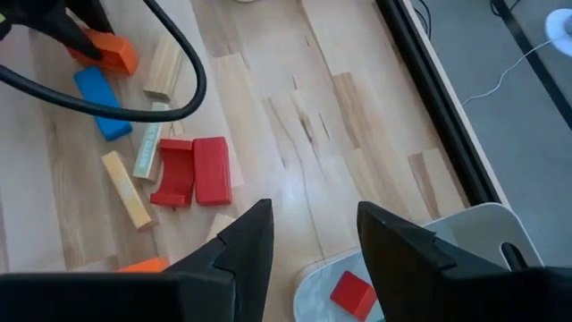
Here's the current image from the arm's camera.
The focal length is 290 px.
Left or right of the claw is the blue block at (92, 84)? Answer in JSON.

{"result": "left"}

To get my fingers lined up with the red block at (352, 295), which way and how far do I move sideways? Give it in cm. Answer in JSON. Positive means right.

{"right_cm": 4.7}

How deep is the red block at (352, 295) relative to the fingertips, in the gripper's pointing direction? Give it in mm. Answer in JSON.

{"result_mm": 111}

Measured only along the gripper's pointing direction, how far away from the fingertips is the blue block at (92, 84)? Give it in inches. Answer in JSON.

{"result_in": 8.1}

